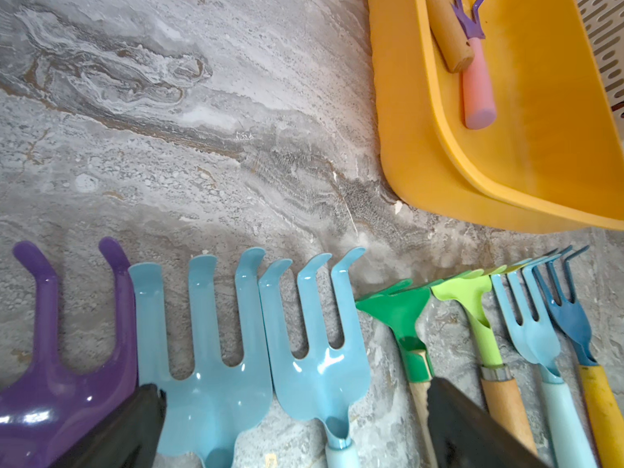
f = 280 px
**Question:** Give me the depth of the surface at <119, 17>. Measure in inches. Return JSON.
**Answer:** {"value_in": 6.6}

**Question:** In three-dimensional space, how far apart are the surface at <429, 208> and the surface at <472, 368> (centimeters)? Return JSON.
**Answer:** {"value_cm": 12.2}

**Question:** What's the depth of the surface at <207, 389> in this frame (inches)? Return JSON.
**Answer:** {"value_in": 5.4}

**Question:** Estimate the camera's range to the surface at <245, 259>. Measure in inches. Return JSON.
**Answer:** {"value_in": 6.0}

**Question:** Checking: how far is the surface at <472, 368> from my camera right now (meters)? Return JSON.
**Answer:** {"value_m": 0.225}

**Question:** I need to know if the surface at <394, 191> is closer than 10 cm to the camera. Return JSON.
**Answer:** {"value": false}

